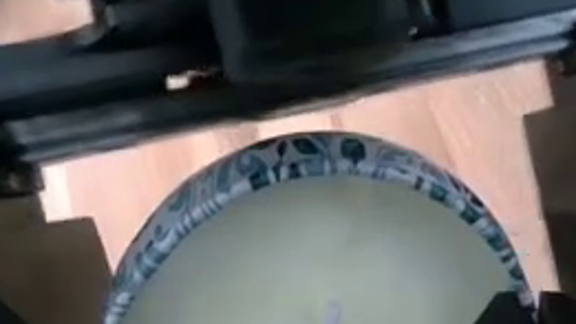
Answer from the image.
Which is closer to the camera if you compare point <413, 5> and point <118, 243>?
Answer: point <413, 5>
Which is closer to the camera if you compare point <468, 247> and point <102, 190>?
Answer: point <468, 247>
Which is closer to the camera if you compare point <7, 274> and point <497, 214>?
Answer: point <7, 274>
